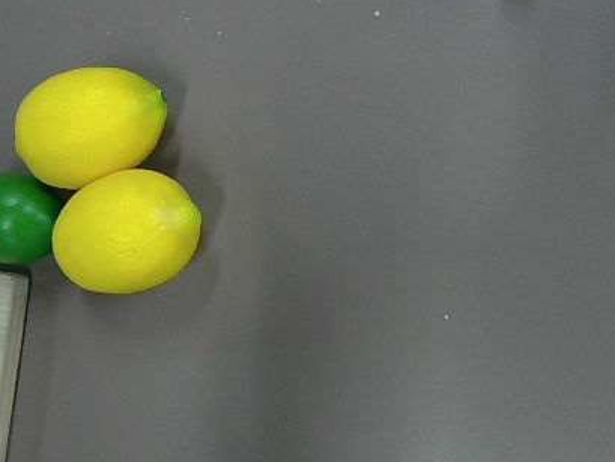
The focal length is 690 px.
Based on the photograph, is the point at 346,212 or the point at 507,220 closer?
the point at 507,220

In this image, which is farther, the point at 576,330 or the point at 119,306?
the point at 119,306

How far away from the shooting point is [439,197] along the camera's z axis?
0.377 metres

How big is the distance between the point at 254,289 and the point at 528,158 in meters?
0.169

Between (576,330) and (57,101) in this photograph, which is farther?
(57,101)

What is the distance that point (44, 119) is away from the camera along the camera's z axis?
0.387 meters

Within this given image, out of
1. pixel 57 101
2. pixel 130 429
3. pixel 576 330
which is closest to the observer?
pixel 576 330

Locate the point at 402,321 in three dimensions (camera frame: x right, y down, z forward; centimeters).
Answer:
(5.2, 4.9, 37.7)

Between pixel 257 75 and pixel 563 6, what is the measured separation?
176 mm

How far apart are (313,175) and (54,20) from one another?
0.210 m

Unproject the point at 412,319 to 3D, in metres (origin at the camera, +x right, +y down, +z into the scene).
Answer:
(0.057, 0.048, 0.375)

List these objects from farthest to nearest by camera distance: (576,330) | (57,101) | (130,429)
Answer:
(130,429) > (57,101) > (576,330)

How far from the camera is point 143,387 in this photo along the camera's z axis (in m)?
0.419

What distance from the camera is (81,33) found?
0.456 meters

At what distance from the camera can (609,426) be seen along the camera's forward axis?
1.120 feet

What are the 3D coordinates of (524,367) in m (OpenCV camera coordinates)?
(0.112, 0.071, 0.356)

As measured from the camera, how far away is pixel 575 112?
1.179ft

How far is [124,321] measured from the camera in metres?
0.427

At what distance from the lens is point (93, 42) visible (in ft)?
1.485

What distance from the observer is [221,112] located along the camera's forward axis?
1.381 feet

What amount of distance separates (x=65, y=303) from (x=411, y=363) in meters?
0.219

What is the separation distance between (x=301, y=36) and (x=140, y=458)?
266mm
